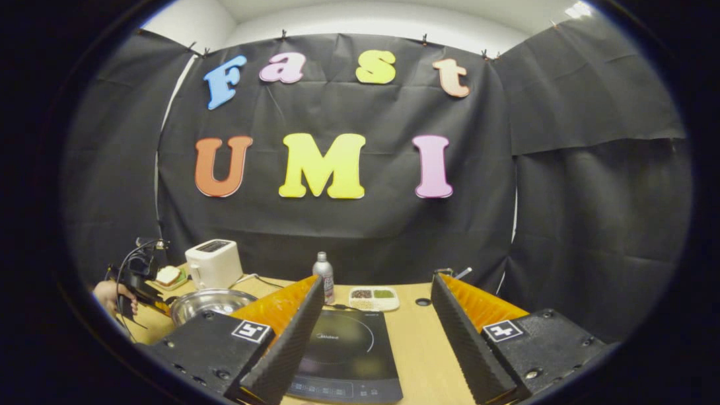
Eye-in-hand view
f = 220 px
- If you measured straight from point column 366, row 94 to point column 199, row 195 with a ruler, what would you get, in centimetres?
- The actual distance between point column 366, row 94 and point column 199, row 195 is close to 96.9 centimeters.
- Find the difference in distance from the camera, point column 199, row 195 versus point column 246, row 324. Answer in centimetres.
- Along the optical axis, point column 199, row 195 is offset behind point column 246, row 324 by 73.1 centimeters.
- How far is point column 212, row 220 located from point column 254, row 184, in centimetres?
- Point column 212, row 220 and point column 254, row 184 sit about 29.8 centimeters from each other.
- Are the camera and point column 330, row 157 separated by more than 170 centimeters?
- No.
- Depth estimate for point column 320, row 217, please. Answer in centimetres.
- The scene depth at point column 320, row 217 is 85.6 centimeters.
- Does point column 254, row 184 fall at a range of less than 100 centimeters from the camera?
- Yes.
